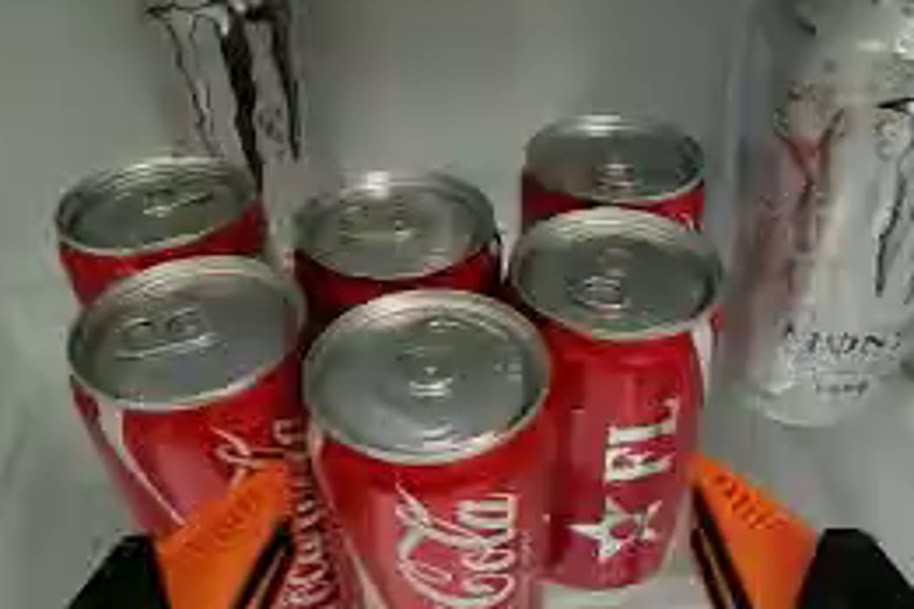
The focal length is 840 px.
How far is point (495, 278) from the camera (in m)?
0.226
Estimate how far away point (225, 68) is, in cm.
29.1
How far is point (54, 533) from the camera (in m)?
0.422
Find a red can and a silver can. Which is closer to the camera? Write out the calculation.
Red can: pixel (425, 390), depth ≈ 17.4 cm
Silver can: pixel (898, 50), depth ≈ 21.6 cm
Comparison: 17.4 < 21.6
Closer: red can
